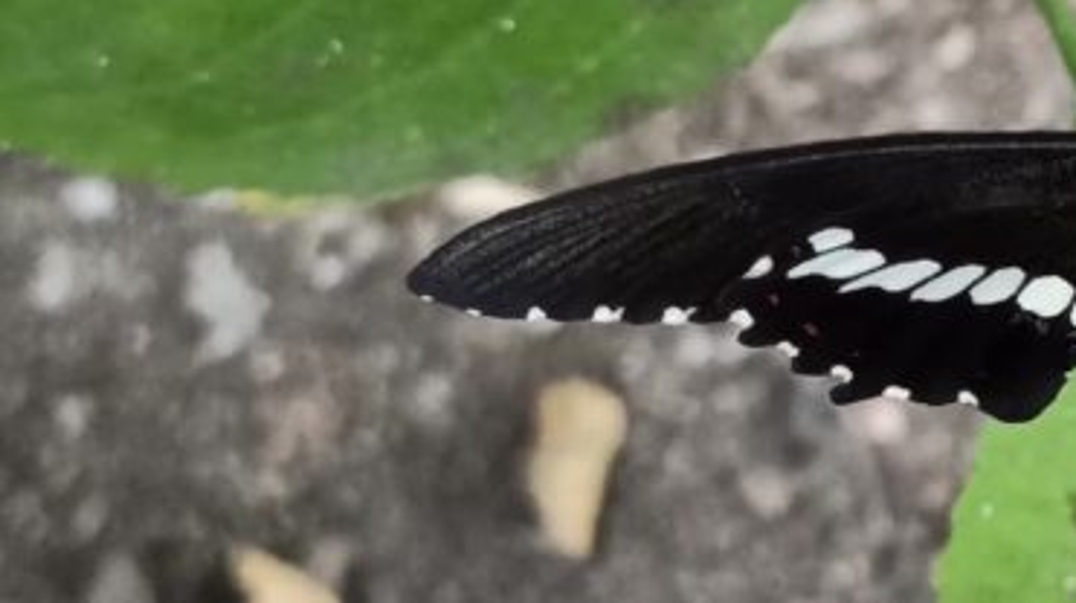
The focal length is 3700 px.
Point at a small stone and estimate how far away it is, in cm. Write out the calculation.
Location: (575, 462)
Edge pixels: (564, 555), (584, 381)
Size in the image = sqrt((584 - 564)^2 + (555 - 381)^2) = 175 px
True size: about 1.5 cm
Depth = focal length * true size / size in the image = 3700 * 1.5 / 175 = 31.7 cm
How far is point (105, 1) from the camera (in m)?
0.23
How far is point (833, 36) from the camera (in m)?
0.32
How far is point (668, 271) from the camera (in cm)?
22.7
